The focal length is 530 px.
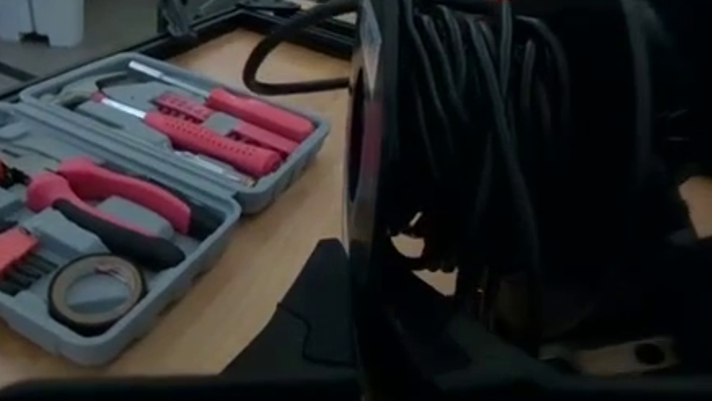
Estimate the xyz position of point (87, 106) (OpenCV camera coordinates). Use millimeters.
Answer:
(-201, -70, 373)

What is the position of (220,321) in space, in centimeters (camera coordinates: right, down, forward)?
(-7.1, 6.3, 27.4)

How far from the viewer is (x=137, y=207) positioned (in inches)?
11.93

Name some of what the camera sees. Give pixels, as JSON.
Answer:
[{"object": "round black disc", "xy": [605, 119]}, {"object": "free strand", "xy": [266, 46]}, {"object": "wound disc", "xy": [548, 250]}]

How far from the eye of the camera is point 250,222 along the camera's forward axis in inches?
13.46

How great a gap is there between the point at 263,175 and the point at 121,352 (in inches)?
5.88

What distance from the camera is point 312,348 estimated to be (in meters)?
0.064

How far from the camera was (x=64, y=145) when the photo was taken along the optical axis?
1.087 ft

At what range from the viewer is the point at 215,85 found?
43.6 cm

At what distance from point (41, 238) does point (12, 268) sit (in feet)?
0.073

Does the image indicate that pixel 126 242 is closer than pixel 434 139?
No

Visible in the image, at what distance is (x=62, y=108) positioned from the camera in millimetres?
355

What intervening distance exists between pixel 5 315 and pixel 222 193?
0.431 feet

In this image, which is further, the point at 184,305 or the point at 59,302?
the point at 184,305

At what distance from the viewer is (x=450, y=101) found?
0.109m

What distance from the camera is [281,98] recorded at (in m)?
0.504

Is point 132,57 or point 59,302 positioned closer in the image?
point 59,302
